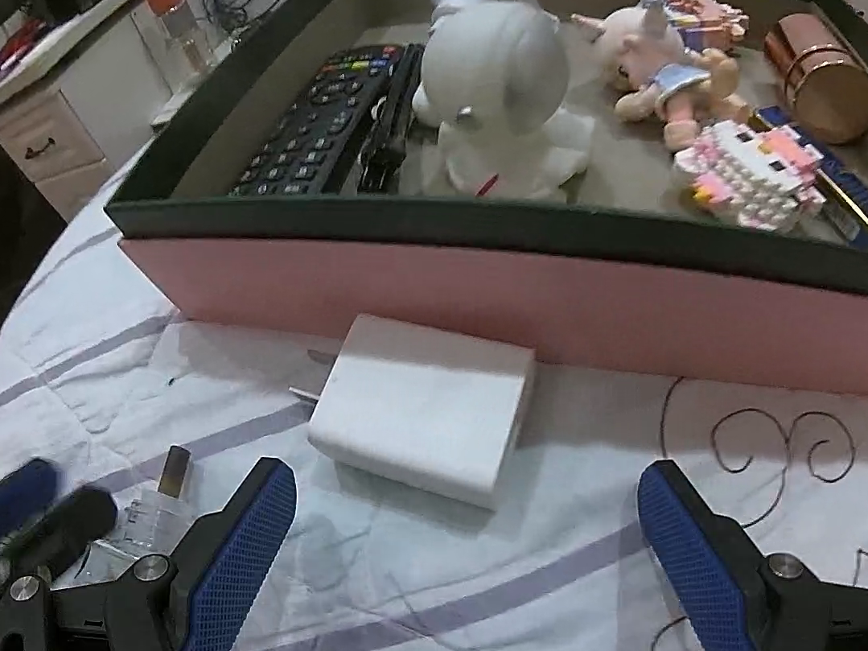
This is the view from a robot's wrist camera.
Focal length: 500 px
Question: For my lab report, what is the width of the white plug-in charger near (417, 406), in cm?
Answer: Roughly 4.8 cm

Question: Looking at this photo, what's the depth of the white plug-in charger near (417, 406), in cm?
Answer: Roughly 11.4 cm

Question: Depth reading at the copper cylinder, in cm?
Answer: Roughly 15.2 cm

